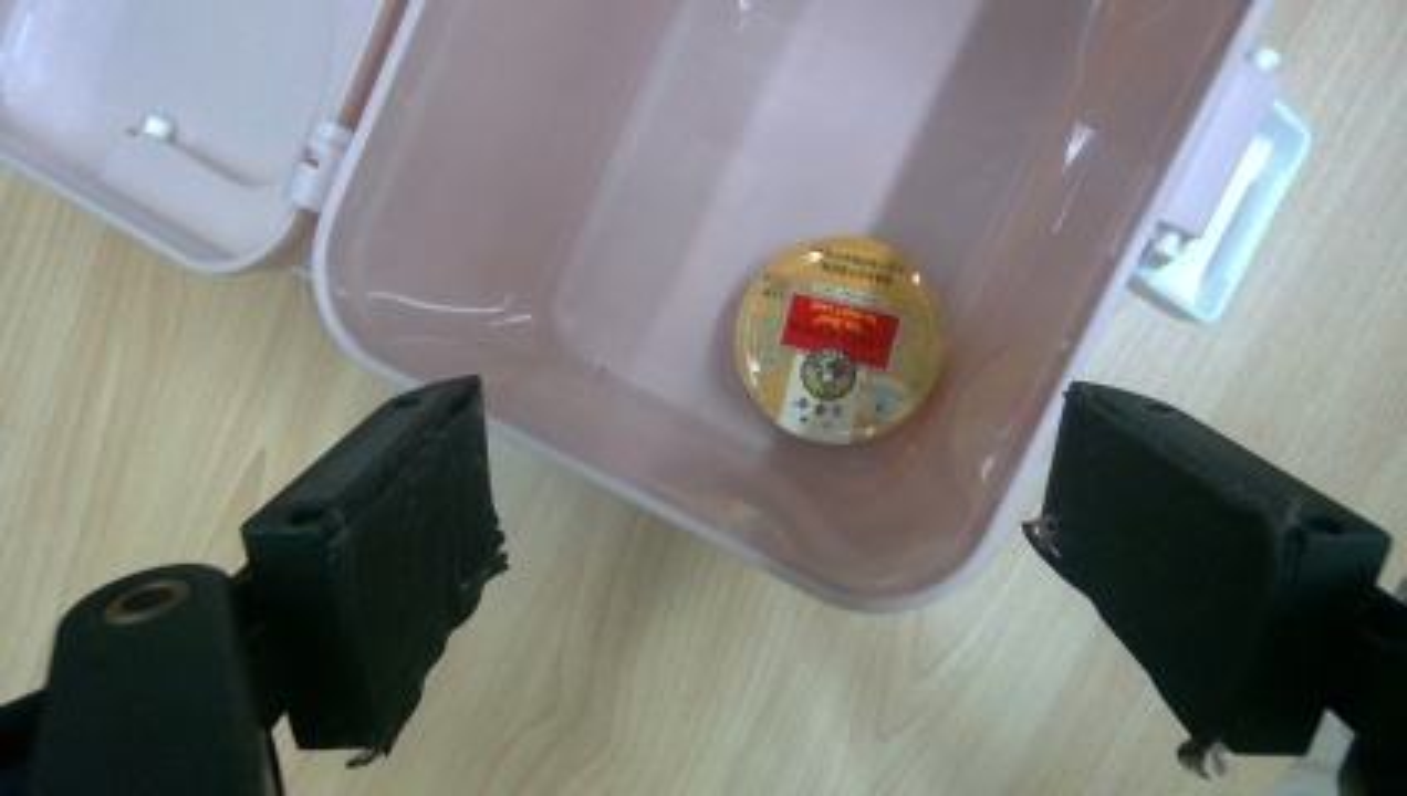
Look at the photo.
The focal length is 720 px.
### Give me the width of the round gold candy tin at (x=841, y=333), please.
approximately 6.9 centimetres

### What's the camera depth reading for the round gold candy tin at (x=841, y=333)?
approximately 24.4 centimetres

